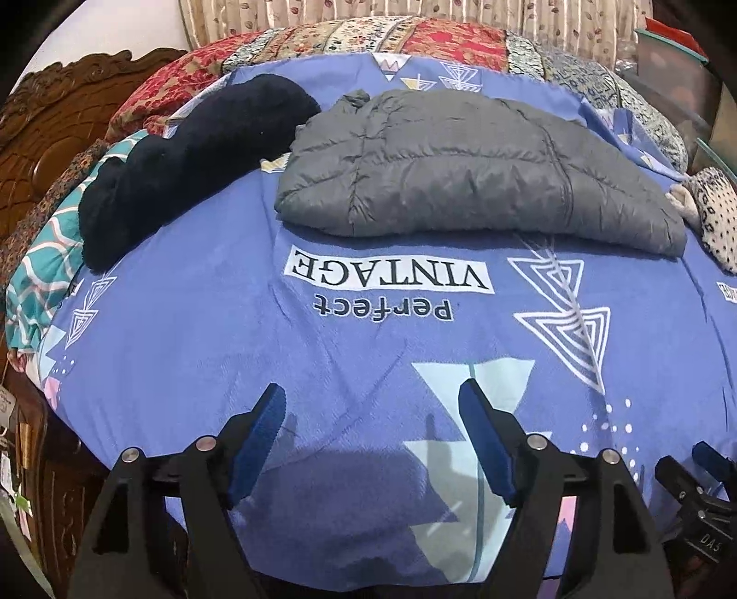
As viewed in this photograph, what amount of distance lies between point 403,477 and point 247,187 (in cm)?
39.4

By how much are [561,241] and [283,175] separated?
283 mm

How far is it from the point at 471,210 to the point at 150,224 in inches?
17.45

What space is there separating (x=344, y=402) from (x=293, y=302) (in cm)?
8.7

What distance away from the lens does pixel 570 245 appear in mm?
233

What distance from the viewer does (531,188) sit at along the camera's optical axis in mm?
192

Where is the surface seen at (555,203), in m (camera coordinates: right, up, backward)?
(0.162, 0.095, -0.193)

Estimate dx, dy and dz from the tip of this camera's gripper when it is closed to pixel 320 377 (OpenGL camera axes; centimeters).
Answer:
(-3.1, -0.7, -4.9)

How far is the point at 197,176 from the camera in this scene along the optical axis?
0.333 meters

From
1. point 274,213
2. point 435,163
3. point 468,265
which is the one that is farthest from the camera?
point 274,213

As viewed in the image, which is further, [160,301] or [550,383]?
[160,301]

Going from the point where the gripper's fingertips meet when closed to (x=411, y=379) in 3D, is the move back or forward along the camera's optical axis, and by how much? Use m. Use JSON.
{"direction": "forward", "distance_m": 0.048}

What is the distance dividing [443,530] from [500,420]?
0.094 m

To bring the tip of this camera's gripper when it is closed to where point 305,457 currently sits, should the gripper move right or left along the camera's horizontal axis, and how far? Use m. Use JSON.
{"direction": "left", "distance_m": 0.037}

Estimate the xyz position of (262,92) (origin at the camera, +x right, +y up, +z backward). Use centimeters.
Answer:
(-18.3, 37.9, -35.2)

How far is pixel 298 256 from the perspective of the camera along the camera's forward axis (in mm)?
234

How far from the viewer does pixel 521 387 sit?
0.165 m

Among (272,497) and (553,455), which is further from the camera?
(272,497)

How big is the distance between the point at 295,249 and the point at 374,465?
0.183 m

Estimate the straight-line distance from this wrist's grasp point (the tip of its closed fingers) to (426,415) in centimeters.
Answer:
5.6

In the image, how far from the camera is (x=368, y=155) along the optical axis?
0.219 metres

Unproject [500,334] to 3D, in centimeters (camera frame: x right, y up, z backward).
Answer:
(9.6, -1.6, -19.1)

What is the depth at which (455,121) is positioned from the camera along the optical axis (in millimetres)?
211

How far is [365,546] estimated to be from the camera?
0.393 feet

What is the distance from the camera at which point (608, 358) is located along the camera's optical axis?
0.161 metres

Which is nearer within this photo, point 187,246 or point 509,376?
point 509,376

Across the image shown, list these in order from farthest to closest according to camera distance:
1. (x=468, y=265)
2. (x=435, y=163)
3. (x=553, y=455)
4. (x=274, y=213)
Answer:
(x=274, y=213) > (x=468, y=265) > (x=435, y=163) > (x=553, y=455)
